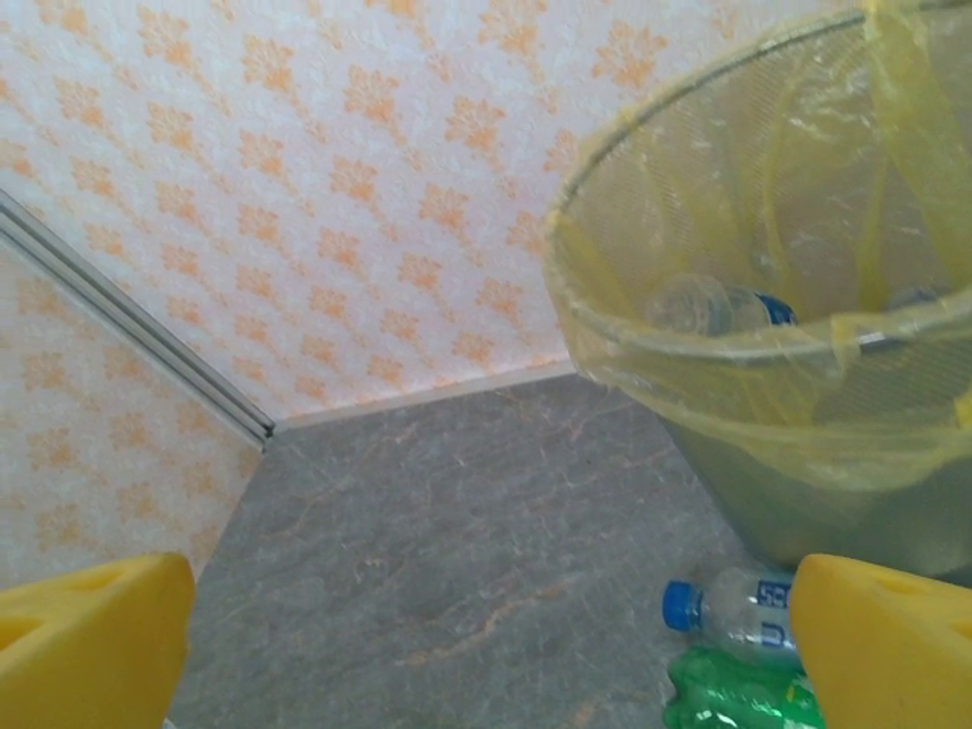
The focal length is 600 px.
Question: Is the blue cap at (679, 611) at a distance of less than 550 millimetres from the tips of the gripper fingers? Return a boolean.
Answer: true

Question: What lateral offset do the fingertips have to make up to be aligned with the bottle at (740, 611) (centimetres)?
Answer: 15.7 to the right

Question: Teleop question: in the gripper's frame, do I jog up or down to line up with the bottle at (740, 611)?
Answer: down

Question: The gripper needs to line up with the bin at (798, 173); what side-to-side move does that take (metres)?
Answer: 0.209 to the right

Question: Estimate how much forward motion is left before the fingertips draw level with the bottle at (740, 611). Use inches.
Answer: 7.8

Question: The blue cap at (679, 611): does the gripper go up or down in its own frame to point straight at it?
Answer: down

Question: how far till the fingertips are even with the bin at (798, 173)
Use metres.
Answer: 0.350

